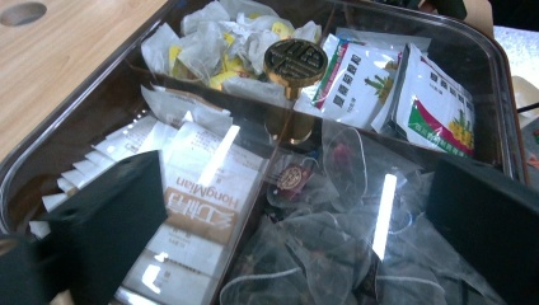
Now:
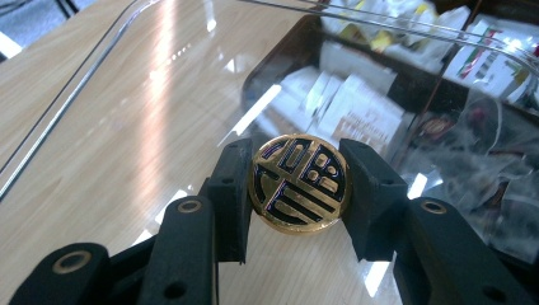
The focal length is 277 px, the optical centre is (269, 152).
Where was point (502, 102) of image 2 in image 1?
[366, 131]
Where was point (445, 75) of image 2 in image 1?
[296, 107]
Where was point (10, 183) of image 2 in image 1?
out of view
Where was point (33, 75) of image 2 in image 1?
out of view
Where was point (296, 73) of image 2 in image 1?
[126, 128]
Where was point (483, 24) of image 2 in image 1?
[337, 38]
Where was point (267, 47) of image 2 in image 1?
hidden
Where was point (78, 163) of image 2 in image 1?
out of view
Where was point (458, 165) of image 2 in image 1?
[322, 232]
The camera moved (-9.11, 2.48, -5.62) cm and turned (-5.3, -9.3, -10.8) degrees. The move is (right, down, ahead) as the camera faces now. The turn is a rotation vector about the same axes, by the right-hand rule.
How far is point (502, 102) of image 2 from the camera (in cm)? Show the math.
In image 1: (366, 131)
Lens distortion: small
Corrected for the turn = (366, 131) rotated by (5.3, 9.3, 10.8) degrees = (426, 127)
Shift in x = 426 - 502 = -76 px
Pixels from centre = 426 - 269 = 157 px
Depth = (focal length · move right - pixels from centre · move ahead) / shift = (277 · (-9.11) - 157 · (-5.62)) / (-76) = (-2523.47 - (-882.34)) / (-76) = -1641.13 / (-76) = 21.6 cm
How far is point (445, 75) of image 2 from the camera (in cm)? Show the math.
In image 1: (296, 107)
Lens distortion: small
Corrected for the turn = (296, 107) rotated by (5.3, 9.3, 10.8) degrees = (354, 89)
Shift in x = 354 - 445 = -91 px
Pixels from centre = 354 - 269 = 85 px
Depth = (focal length · move right - pixels from centre · move ahead) / shift = (277 · (-9.11) - 85 · (-5.62)) / (-91) = (-2523.47 - (-477.7)) / (-91) = -2045.77 / (-91) = 22.5 cm
